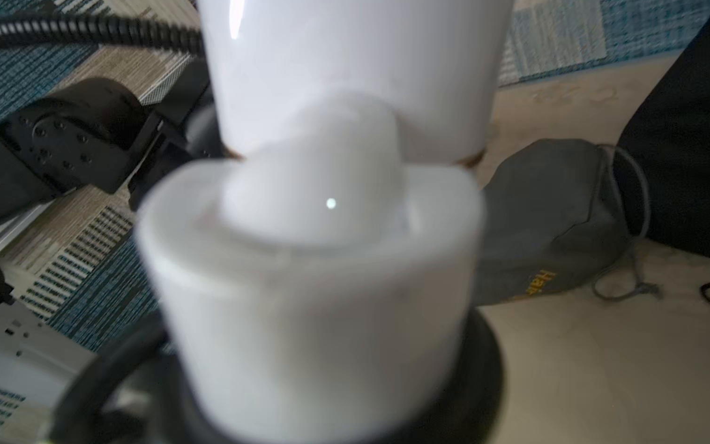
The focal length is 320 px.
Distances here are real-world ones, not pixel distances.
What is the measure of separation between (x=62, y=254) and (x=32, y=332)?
1.174ft

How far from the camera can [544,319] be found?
1.101ft

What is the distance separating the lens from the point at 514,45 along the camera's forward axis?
0.581 m

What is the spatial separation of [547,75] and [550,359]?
49.2 cm

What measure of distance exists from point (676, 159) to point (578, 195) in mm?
75

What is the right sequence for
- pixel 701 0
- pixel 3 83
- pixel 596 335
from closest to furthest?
1. pixel 596 335
2. pixel 701 0
3. pixel 3 83

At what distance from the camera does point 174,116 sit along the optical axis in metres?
0.241

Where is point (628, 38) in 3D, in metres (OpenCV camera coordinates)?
(0.408, -0.255, 0.485)

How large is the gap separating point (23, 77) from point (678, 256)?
983 mm

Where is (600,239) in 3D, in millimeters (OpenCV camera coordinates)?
(224, 15, 296)

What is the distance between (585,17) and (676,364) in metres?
0.473

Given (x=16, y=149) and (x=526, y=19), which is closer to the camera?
(x=16, y=149)

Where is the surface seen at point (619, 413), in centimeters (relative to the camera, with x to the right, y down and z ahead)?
(21.4, 14.5, 26.4)

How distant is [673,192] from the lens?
11.11 inches

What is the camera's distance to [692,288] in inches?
11.18

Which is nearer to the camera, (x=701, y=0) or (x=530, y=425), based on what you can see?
(x=530, y=425)

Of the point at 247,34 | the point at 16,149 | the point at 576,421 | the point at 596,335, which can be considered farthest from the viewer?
the point at 596,335

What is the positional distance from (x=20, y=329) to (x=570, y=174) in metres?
0.621

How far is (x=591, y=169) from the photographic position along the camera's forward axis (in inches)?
13.35

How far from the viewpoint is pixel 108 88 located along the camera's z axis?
24.7 centimetres

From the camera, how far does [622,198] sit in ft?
1.055

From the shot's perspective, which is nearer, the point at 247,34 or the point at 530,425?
the point at 247,34

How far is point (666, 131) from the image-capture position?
0.298 m
